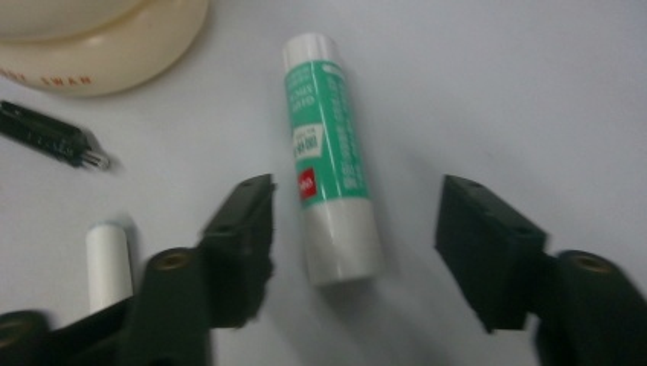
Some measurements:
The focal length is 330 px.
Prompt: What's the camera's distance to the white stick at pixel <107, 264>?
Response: I'd say 0.117 metres.

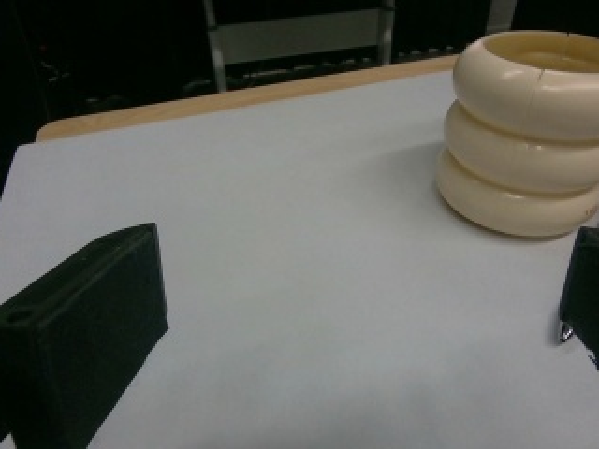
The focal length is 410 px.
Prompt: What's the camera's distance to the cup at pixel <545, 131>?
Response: I'd say 0.196 metres.

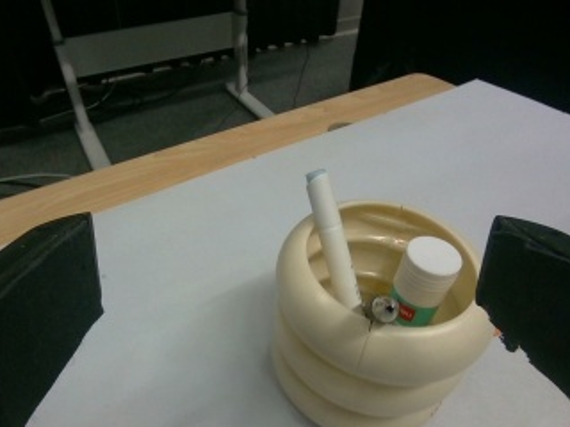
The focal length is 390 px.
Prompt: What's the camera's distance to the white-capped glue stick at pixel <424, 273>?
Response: I'd say 0.184 metres.

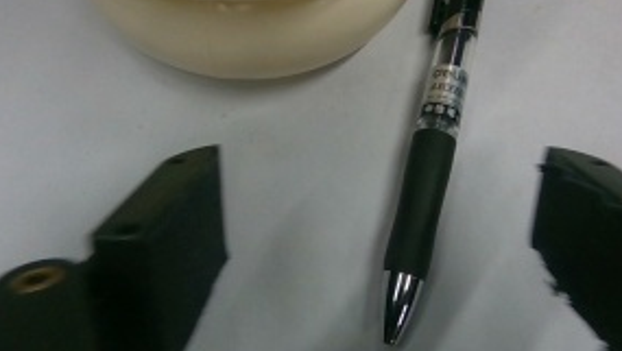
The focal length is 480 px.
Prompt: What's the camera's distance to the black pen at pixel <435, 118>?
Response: I'd say 0.125 metres.

